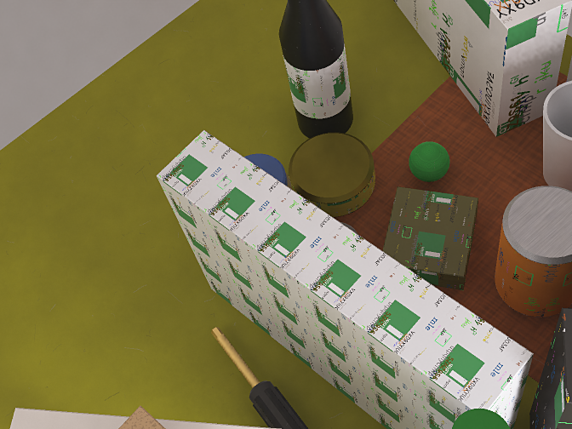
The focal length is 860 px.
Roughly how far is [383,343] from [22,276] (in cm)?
45.7

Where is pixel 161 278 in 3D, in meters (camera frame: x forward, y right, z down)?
(0.858, -0.124, 0.064)

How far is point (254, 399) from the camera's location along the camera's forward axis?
2.490 feet

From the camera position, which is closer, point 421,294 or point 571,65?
point 421,294

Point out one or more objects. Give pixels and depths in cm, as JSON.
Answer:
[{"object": "ball", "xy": [429, 162], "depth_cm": 84.0}, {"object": "box", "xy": [432, 235], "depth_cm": 80.8}, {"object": "can", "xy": [544, 250], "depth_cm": 69.4}]

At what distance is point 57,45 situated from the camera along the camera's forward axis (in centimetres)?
236.6

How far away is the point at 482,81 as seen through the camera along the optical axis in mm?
858

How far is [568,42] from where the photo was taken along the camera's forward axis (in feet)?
3.07

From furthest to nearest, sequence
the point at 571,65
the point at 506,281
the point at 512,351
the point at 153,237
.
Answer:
1. the point at 153,237
2. the point at 571,65
3. the point at 506,281
4. the point at 512,351

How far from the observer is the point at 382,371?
625mm

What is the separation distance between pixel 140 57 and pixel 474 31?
400mm

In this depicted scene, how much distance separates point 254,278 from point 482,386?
214mm

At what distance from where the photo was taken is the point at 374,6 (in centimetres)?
100.4

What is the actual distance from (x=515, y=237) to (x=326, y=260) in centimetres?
18.3

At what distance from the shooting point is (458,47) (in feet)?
2.88

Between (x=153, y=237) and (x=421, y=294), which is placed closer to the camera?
(x=421, y=294)

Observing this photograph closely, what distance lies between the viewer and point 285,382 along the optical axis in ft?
2.57

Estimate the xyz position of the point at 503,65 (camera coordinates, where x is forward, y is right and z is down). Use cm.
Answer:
(79.4, 19.8, -13.5)
